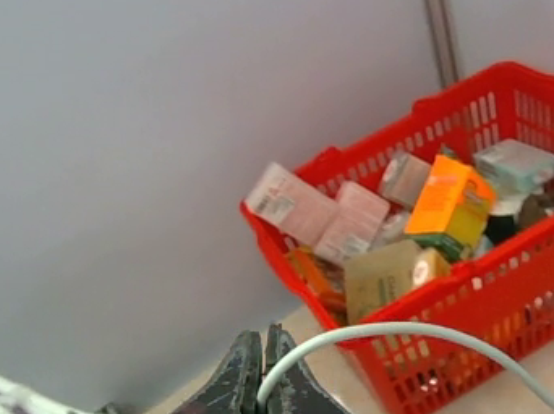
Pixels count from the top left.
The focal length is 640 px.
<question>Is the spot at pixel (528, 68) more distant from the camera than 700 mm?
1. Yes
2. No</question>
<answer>1</answer>
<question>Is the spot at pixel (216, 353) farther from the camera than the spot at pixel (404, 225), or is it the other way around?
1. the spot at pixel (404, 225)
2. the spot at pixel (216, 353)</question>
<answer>2</answer>
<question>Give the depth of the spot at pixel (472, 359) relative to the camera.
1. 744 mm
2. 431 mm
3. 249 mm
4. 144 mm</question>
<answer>1</answer>
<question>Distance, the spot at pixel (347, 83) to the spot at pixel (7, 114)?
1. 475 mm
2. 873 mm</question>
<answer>1</answer>
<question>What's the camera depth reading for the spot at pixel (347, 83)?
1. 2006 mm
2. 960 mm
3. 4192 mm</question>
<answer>2</answer>
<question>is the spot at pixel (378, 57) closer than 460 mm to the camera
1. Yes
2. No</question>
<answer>2</answer>
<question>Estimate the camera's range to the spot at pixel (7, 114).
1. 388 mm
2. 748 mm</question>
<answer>2</answer>
